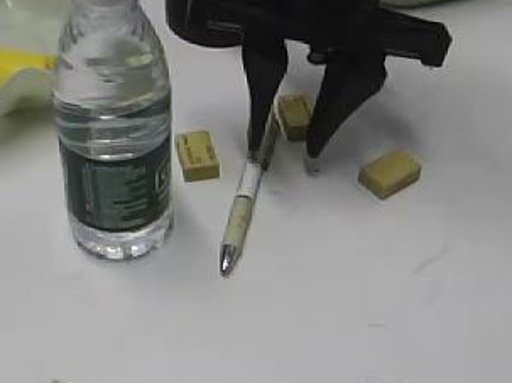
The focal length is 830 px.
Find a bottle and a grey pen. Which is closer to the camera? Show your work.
Bottle: at (112, 76), depth ≈ 36.6 cm
Grey pen: at (239, 220), depth ≈ 47.3 cm
Comparison: 36.6 < 47.3
Closer to the camera: bottle
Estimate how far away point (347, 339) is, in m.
0.423
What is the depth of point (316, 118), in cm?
47.5
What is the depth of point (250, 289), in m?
0.445
